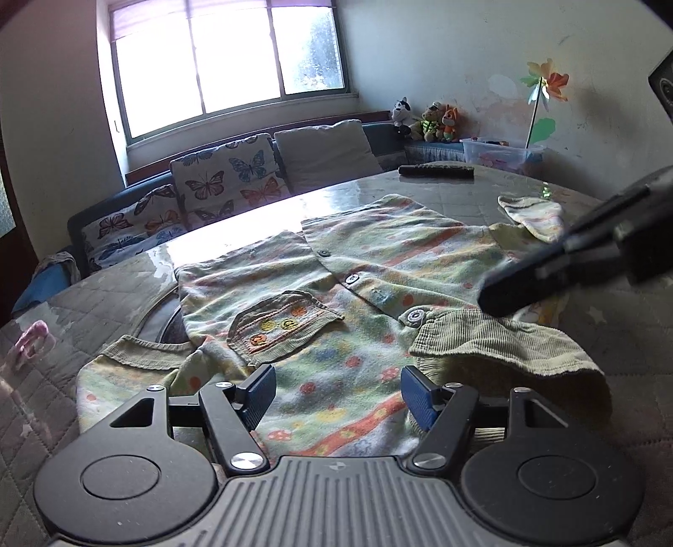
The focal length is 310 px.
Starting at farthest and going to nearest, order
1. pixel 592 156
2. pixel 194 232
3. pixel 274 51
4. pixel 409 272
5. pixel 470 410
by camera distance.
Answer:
pixel 274 51, pixel 592 156, pixel 194 232, pixel 409 272, pixel 470 410

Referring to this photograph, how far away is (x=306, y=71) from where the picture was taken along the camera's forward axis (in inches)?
89.25

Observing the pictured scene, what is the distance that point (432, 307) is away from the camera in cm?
22.0

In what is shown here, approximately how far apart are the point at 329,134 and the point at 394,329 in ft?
5.912

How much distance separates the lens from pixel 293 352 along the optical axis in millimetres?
213

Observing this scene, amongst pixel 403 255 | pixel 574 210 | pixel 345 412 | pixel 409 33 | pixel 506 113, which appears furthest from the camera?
pixel 409 33

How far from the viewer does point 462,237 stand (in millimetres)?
310

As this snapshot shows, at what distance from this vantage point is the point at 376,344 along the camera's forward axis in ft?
0.688

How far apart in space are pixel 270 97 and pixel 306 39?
69.5 cm

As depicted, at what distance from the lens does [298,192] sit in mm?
1732

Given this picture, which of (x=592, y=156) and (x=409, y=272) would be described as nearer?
(x=409, y=272)

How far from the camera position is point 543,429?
63mm

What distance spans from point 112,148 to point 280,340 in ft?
6.258

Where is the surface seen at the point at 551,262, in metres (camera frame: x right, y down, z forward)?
(0.076, -0.012, 0.094)

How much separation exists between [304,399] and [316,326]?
0.067 metres

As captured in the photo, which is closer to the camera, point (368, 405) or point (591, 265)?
point (591, 265)

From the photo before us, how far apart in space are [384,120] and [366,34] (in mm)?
854

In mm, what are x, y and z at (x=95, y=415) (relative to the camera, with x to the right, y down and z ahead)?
(-160, 78, 145)

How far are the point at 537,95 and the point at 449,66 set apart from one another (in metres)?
0.775

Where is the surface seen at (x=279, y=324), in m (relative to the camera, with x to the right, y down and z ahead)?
(-0.049, 0.023, 0.245)

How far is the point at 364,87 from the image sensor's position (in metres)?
2.324

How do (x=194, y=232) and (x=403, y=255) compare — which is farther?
(x=194, y=232)

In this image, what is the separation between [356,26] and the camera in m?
1.983
